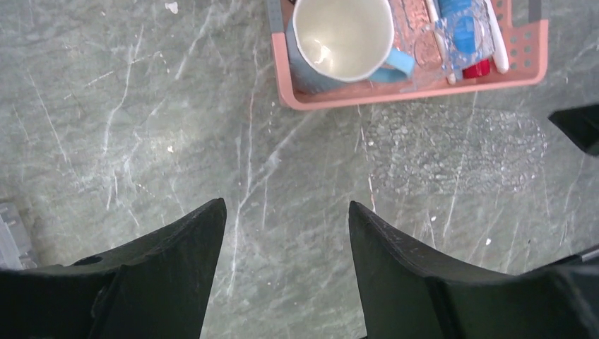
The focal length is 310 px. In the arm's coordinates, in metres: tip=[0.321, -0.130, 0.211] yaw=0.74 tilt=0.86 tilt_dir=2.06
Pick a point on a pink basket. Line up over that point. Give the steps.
Pink basket: pixel (527, 38)
Going straight down, the gripper lands at: (243, 175)
Offset right in the image ≈ 0.299 m
Offset up in the image ≈ 0.155 m
Image right, in the arm's axes = (cos(yaw), sin(yaw)) = (cos(0.74), sin(0.74)) = (0.738, 0.674)
Image up, in the arm's axes = (-sin(yaw), cos(yaw)) = (-0.674, 0.738)
Move = offset right · image right + offset up · image up = 0.299 · (0.738, 0.674) + 0.155 · (-0.674, 0.738) = (0.116, 0.316) m
New position = tip + move = (0.321, -0.130) + (0.116, 0.316) = (0.437, 0.186) m
Distance to move = √(0.116² + 0.316²) = 0.337 m
Lined up to begin with (within 0.02 m)? 0.337 ≥ 0.02, so no
